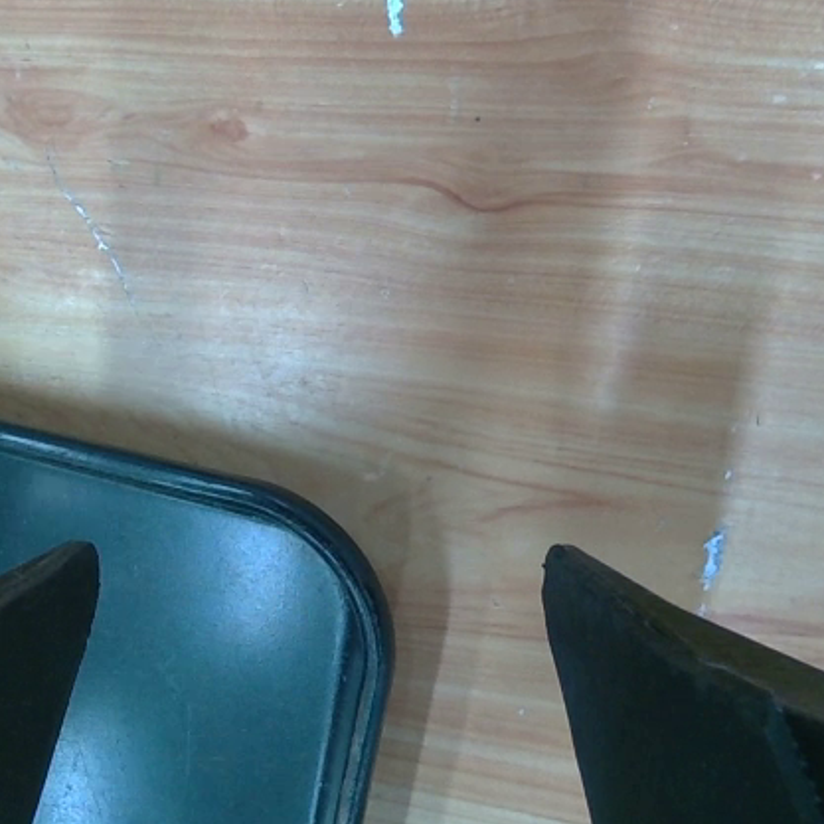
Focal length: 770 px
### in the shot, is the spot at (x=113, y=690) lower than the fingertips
yes

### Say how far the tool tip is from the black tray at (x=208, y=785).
0.100 m

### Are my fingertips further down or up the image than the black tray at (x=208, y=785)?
up

